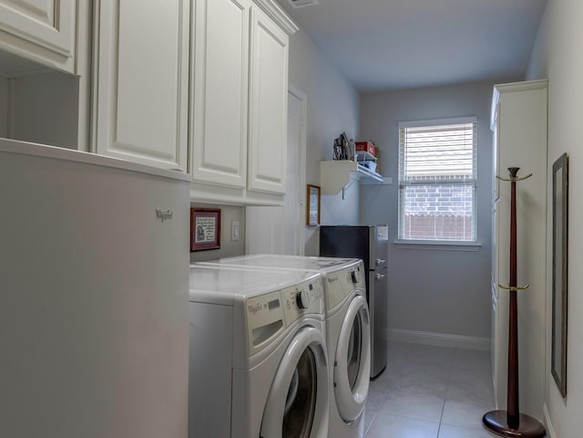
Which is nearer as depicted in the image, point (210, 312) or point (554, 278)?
point (210, 312)

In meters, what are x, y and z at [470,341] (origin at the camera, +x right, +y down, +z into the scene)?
(1.79, 1.22, 4.47)

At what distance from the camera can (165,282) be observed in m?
0.90

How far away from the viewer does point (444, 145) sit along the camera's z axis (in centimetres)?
464

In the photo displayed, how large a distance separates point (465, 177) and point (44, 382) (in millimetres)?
4500

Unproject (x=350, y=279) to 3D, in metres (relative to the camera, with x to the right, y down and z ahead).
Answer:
(0.28, 0.29, 2.13)

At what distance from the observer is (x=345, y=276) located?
207 cm

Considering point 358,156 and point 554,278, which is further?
point 358,156

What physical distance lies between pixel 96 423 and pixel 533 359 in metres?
2.83

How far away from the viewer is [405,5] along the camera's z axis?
2.93 metres

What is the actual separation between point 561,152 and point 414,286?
257 cm

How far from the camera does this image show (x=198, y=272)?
1.69 m

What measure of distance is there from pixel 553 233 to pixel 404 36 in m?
1.81

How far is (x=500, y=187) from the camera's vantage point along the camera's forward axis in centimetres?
294

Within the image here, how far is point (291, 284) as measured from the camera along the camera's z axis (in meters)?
1.48

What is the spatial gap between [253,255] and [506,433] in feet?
5.96

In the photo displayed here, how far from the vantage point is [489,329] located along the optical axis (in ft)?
14.6

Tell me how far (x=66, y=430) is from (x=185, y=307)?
337 millimetres

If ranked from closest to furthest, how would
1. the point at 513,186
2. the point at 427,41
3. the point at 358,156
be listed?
the point at 513,186 < the point at 427,41 < the point at 358,156

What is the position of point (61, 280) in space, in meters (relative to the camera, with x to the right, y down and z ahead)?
(-0.34, 0.09, 0.67)

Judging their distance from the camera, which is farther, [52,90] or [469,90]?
[469,90]

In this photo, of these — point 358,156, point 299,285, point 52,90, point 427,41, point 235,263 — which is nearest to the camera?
point 52,90

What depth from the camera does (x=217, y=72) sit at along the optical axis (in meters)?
1.76
